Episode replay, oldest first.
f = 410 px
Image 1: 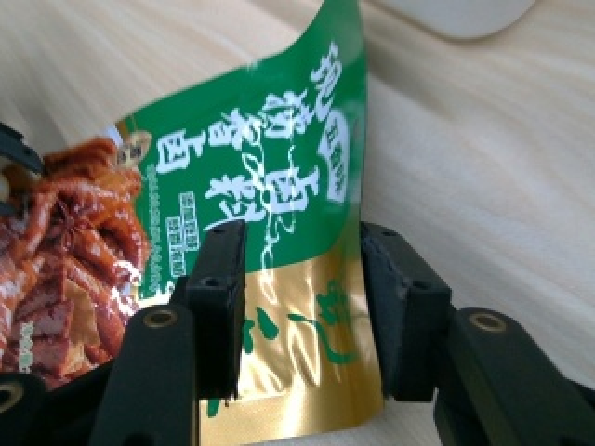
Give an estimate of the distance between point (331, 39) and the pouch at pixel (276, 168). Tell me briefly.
Around 0.060 meters, point to point.
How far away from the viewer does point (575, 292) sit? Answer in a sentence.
Point (575, 292) sits about 0.138 meters away.
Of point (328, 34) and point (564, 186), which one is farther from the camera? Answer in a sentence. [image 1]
That's point (328, 34).
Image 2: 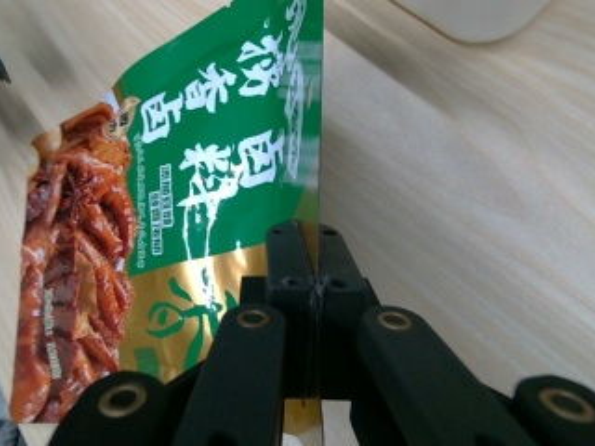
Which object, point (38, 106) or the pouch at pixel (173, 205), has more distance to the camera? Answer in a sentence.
The farther one is point (38, 106).
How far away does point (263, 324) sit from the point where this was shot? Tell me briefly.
0.071 meters from the camera.
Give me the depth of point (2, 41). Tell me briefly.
About 0.262 meters from the camera.
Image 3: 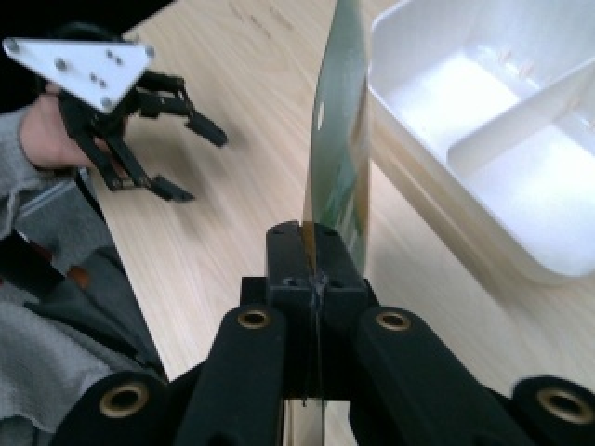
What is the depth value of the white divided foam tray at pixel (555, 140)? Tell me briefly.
0.351 meters or so.
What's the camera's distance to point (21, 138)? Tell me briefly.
Maybe 0.345 meters.
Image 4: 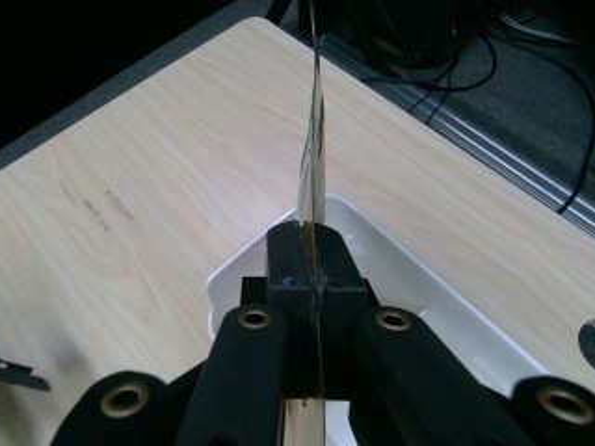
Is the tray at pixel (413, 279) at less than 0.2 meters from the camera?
No
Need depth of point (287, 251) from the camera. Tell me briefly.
0.095 meters or so.
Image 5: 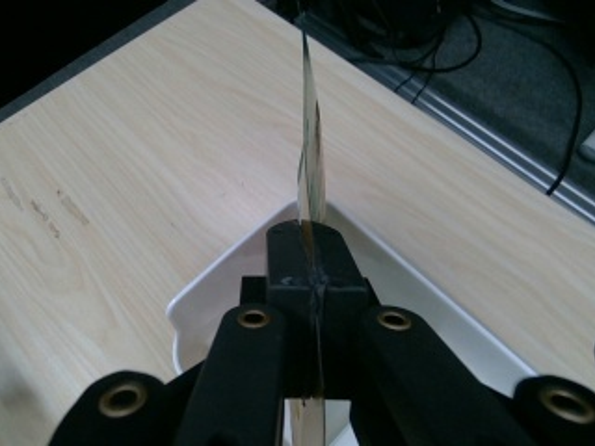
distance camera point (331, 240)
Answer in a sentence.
It's 0.104 meters away.
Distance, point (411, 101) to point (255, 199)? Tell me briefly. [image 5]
roughly 1.016 meters
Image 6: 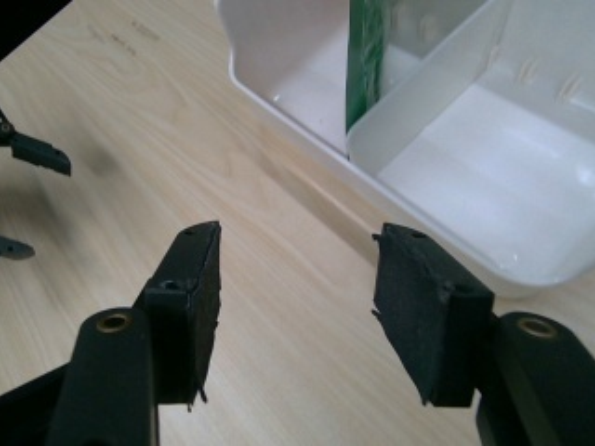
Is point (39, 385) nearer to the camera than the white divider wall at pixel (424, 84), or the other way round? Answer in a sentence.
Point (39, 385) is in front.
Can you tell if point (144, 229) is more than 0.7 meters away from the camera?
No
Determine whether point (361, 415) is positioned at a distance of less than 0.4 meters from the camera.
Yes
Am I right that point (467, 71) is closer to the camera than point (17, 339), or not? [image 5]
No
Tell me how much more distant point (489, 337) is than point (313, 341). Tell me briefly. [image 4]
By about 0.196 meters.
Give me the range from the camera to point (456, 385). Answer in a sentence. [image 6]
I'd say 0.077 meters.
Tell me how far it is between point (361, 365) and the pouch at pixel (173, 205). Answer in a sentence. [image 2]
The distance is about 0.130 meters.
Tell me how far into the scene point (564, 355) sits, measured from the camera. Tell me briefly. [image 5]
0.317 meters or so.
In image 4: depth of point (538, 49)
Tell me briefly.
1.426 meters.
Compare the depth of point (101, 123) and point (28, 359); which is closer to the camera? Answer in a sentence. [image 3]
Point (101, 123) is nearer the lens.
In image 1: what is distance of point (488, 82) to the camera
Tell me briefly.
0.168 meters, roughly.
